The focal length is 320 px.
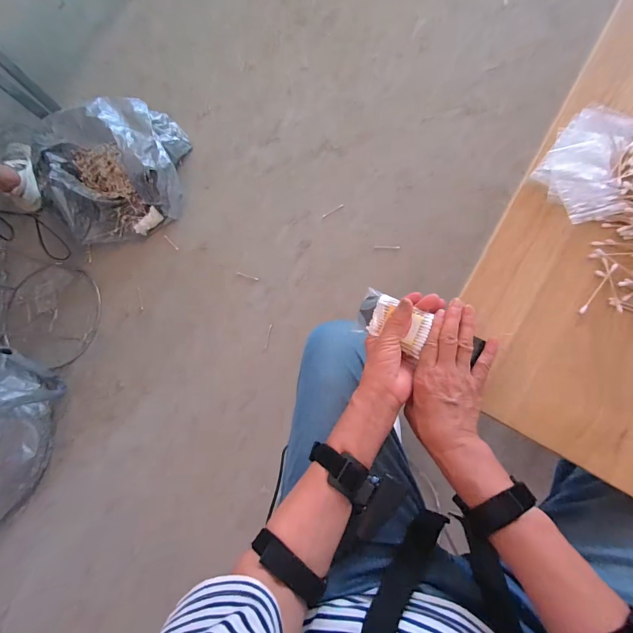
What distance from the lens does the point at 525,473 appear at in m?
0.759

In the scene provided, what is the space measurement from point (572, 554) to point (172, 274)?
1052 mm

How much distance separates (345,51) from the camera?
3.365ft

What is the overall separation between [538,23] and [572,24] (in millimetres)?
91

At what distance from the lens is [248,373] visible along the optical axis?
93.7 cm

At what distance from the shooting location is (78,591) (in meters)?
0.938

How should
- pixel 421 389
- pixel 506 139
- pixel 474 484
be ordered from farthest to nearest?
pixel 506 139, pixel 421 389, pixel 474 484

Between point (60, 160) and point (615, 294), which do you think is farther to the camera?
point (60, 160)

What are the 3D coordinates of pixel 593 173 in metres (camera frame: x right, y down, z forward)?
(0.352, -0.182, 0.406)

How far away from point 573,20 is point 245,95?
1.025m

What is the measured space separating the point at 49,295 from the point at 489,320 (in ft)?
4.129

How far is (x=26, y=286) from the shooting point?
1024mm

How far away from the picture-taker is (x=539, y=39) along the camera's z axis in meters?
0.972

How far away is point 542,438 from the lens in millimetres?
376

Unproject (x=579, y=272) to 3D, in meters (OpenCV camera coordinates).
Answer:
(0.329, -0.055, 0.398)

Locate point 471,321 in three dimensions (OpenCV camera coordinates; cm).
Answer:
(19.1, 0.6, 39.3)

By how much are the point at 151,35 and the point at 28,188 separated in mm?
667

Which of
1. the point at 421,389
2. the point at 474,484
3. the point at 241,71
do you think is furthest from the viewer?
the point at 241,71

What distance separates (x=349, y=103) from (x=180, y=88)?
562mm

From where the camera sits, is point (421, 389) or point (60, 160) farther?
point (60, 160)

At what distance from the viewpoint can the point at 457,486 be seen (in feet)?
1.041

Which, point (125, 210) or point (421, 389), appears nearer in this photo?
point (421, 389)

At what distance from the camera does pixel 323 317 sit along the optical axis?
96.6cm
